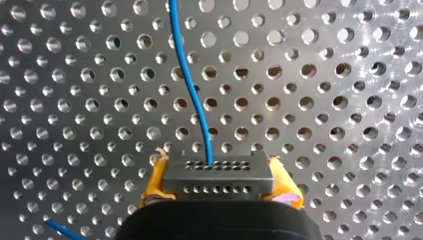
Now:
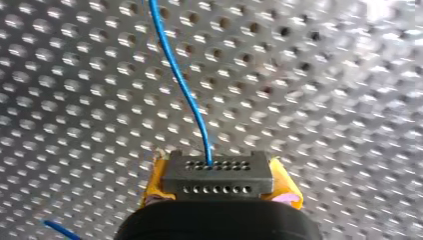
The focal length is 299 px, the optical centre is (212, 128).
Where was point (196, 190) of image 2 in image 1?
moved
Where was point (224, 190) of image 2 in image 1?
moved
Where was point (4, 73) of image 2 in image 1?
hidden
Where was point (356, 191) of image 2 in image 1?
out of view
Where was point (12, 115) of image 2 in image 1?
out of view
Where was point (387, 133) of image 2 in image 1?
out of view
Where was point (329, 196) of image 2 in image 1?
out of view
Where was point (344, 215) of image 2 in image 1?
out of view
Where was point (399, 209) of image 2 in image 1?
out of view
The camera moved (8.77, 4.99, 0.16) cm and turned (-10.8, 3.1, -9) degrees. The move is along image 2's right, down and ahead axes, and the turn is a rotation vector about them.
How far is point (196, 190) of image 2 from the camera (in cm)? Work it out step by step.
In image 1: it moved, so can't triangulate
Depth by eye ≈ 11.4 cm
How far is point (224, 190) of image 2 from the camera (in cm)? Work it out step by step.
In image 1: it moved, so can't triangulate
Depth by eye ≈ 11.3 cm
